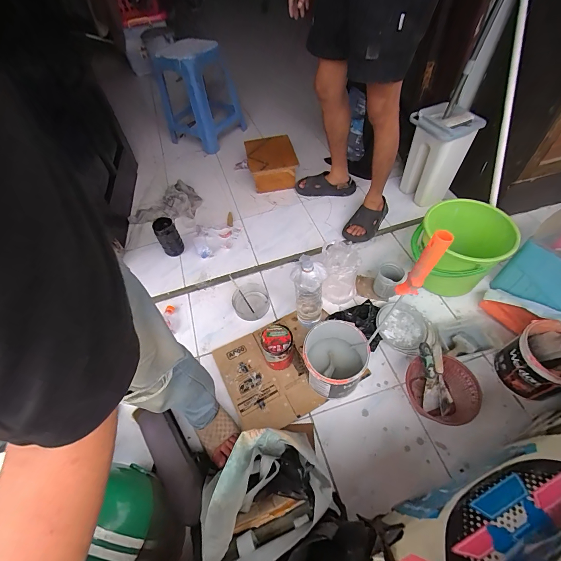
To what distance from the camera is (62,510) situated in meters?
0.21

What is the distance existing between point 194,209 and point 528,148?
1.41 meters

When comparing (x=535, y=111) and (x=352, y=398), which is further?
(x=535, y=111)

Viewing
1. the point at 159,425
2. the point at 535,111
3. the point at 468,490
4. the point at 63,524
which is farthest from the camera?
the point at 535,111

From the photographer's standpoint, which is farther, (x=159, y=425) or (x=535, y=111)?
(x=535, y=111)

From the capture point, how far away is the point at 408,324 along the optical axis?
1.07m

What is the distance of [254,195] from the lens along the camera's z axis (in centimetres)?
153.7

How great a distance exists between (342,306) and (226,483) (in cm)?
68.6

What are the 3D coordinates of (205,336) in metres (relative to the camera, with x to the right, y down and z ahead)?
(-0.270, 0.203, 1.102)

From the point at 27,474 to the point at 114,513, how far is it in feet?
2.01

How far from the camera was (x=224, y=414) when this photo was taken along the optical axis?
900mm

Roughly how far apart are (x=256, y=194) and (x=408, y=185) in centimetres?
74.8

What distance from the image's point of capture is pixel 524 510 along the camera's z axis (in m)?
0.50

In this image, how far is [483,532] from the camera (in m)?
0.49

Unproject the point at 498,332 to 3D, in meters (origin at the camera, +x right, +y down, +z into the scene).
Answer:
(0.733, 0.176, 1.022)

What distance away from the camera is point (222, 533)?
556mm

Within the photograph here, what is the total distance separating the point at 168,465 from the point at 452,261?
102.5cm

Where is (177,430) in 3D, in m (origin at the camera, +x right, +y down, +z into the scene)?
(-0.290, 0.422, 0.856)

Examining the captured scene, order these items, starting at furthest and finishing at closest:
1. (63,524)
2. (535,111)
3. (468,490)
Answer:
(535,111), (468,490), (63,524)

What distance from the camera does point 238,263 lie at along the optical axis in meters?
1.24

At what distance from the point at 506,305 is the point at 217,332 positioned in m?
1.00

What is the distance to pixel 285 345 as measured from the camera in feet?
3.02

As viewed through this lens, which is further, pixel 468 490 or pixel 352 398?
pixel 352 398
